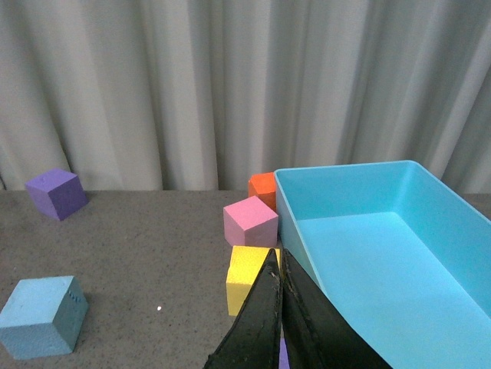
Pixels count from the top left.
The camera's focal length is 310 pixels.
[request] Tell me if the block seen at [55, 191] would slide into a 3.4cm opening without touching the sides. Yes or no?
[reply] no
